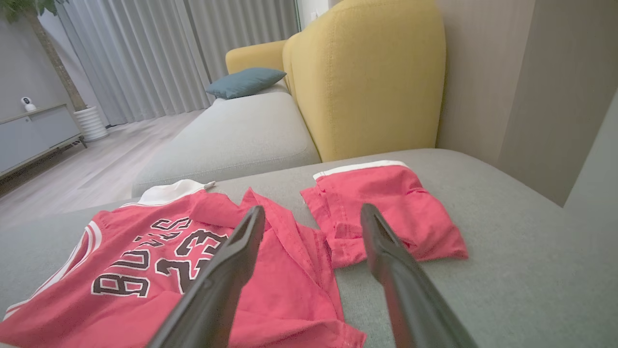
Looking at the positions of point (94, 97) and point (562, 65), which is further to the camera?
point (94, 97)

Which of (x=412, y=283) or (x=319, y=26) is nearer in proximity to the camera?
(x=412, y=283)

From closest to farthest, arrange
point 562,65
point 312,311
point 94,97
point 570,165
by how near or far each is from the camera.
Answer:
point 312,311
point 562,65
point 570,165
point 94,97

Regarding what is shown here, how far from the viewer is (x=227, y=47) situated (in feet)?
10.678

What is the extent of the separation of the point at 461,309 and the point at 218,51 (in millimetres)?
3946

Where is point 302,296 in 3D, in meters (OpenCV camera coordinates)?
(-0.006, 0.099, 0.227)

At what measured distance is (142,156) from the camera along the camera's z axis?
78.42 inches

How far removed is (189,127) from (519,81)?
3.555ft

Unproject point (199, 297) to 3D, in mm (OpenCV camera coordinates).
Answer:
(-30, 28, 64)

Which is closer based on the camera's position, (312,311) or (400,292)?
(400,292)

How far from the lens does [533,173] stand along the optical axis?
0.500 m

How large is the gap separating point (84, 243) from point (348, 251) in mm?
367

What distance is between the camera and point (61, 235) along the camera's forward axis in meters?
0.396

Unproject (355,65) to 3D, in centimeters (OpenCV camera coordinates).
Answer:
(10.1, -27.9, 51.6)

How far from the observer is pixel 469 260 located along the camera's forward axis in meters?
0.247

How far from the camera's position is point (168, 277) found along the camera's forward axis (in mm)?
267

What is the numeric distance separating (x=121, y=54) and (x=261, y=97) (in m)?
3.094

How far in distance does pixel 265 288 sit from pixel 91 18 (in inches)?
174.82

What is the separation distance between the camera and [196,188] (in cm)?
48.5

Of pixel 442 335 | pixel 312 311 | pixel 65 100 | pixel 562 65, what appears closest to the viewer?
pixel 442 335

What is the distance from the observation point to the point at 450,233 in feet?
0.822

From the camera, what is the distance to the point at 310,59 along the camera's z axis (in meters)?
0.646

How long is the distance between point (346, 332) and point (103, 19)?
444.3cm
